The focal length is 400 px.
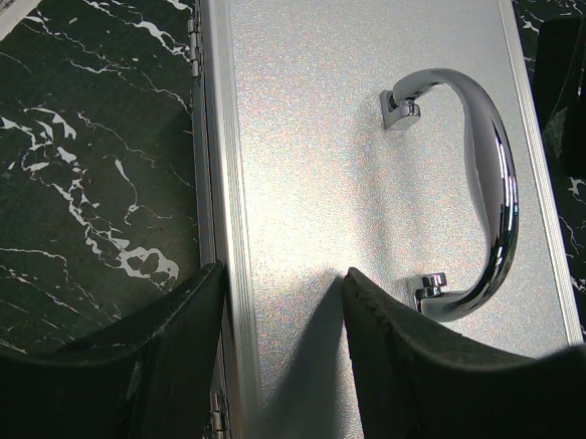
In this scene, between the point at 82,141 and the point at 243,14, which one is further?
the point at 82,141

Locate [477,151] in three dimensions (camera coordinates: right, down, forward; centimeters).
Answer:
(6.1, -2.2, 13.0)

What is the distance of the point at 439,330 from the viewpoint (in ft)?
0.29

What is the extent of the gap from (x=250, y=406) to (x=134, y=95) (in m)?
0.26

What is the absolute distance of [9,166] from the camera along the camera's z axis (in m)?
0.27

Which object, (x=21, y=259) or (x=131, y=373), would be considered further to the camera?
(x=21, y=259)

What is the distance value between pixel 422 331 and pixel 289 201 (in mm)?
78

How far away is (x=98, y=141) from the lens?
11.39 inches

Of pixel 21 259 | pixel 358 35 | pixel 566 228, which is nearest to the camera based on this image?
pixel 358 35

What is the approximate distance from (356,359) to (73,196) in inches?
9.64

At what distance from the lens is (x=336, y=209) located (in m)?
0.16

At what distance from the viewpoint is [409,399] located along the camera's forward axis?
0.222ft

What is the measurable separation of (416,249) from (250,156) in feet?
0.26

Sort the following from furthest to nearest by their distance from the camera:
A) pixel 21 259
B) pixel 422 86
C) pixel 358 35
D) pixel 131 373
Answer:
pixel 21 259
pixel 358 35
pixel 422 86
pixel 131 373

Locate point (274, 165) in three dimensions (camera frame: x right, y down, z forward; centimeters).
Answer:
(-0.7, -2.1, 15.2)

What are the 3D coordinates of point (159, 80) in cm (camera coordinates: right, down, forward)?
(-10.6, -11.0, 31.1)

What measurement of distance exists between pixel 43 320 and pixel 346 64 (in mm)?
248

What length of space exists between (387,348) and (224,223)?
79 millimetres

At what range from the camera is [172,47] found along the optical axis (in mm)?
320

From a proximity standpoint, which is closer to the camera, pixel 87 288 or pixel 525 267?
pixel 525 267

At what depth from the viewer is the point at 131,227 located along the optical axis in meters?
0.28

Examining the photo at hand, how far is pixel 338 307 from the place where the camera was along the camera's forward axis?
0.15 meters

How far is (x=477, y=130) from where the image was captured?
0.430 feet
